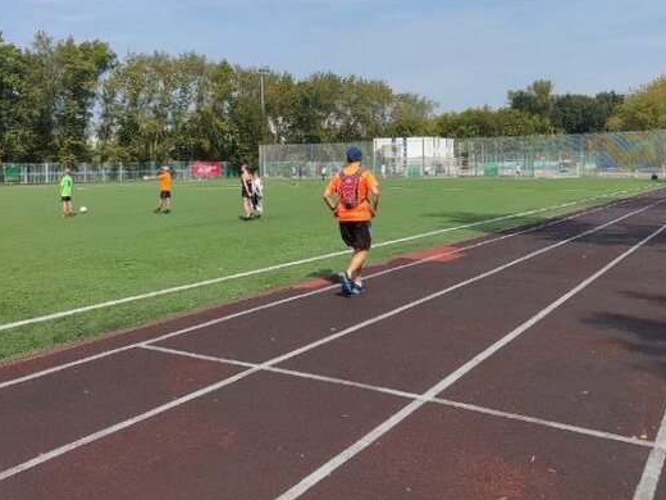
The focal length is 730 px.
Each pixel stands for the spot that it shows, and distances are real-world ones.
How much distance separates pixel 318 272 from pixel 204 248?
403 centimetres

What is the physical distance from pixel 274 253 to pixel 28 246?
5.54m

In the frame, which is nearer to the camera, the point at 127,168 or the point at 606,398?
the point at 606,398

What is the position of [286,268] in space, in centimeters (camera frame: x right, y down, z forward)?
(-78, 25, 1183)

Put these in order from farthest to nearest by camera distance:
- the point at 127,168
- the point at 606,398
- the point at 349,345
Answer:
the point at 127,168, the point at 349,345, the point at 606,398

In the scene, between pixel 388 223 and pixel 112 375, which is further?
pixel 388 223

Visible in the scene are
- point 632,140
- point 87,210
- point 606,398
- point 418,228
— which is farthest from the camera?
point 632,140

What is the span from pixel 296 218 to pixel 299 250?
7.97 m

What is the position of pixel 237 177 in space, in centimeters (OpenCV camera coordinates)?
(-972, -746, 7256)

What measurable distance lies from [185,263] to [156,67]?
69111 mm

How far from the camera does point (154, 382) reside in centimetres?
605

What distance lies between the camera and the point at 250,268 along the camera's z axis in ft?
39.0

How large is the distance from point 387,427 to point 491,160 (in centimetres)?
6017

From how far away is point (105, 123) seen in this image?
3026 inches

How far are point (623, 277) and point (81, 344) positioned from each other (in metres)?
7.79

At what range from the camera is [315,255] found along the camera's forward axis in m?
13.4

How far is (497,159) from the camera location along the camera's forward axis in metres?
63.0

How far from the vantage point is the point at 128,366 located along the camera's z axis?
6.49 m

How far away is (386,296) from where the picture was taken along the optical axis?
31.7 ft

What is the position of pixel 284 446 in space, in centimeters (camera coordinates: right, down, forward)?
(-32, 121, 481)

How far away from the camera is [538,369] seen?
651cm

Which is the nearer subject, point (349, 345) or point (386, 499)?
point (386, 499)

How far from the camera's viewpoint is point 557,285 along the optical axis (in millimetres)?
10493
